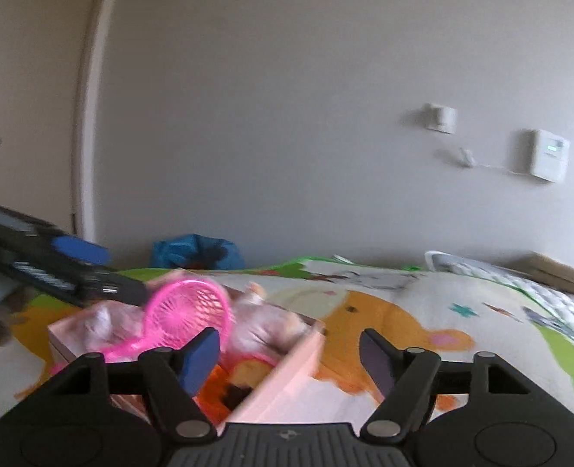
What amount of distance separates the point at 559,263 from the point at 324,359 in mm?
836

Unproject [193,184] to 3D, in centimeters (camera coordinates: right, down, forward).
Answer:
(-36.2, -19.2, 121.9)

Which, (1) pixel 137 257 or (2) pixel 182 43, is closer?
(2) pixel 182 43

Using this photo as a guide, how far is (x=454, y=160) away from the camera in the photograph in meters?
0.91

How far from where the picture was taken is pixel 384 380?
0.311 feet

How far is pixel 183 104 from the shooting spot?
3.799 ft

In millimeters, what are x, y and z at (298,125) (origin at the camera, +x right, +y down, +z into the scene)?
(39, -363, 1047)

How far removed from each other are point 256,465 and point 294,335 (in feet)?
0.80

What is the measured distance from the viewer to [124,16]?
3.759 ft

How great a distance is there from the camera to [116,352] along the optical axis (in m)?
0.21

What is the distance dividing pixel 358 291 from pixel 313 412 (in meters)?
0.24

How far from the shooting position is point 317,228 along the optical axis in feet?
3.61

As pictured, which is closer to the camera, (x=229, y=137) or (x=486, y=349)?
(x=486, y=349)

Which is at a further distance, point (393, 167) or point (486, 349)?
point (393, 167)

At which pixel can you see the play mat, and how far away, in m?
(414, 311), 0.421 m

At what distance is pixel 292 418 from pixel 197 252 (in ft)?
3.31

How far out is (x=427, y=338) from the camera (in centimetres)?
36.6

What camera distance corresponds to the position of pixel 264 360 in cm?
26.5
